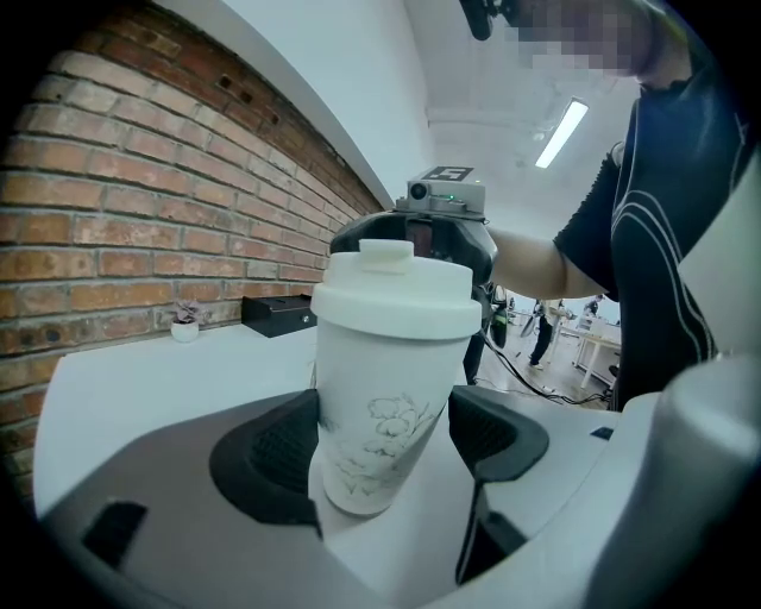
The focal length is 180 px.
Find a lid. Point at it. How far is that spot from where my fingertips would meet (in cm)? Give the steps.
Where the fingertips would meet: pixel (393, 386), depth ≈ 11.0 cm
Lid: pixel (382, 290), depth ≈ 5.5 cm
Forward = object depth − fingertip depth = 5.5 − 11.0 = -5.5 cm
Right of the fingertips ≈ -0.8 cm
Down from the fingertips ≈ -5.8 cm
Straight-line distance = √(forward² + right² + down²) = √((-5.5)² + (-0.8)² + (-5.8)²) = 8.0 cm
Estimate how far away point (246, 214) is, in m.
0.38
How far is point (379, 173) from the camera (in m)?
0.74
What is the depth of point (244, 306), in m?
0.43
